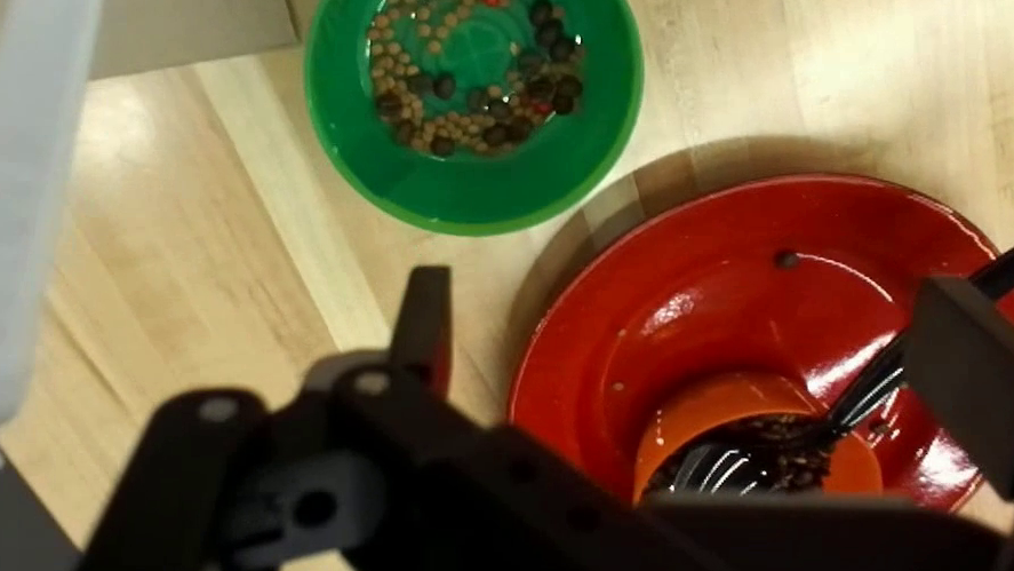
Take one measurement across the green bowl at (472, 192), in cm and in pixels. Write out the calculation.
True span ≈ 12.0 cm
Edge pixels: (304, 71), (643, 71)
Apparent span = 643 − 304 = 339 px
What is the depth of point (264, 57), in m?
0.34
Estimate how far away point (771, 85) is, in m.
0.36
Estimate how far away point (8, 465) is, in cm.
42.4
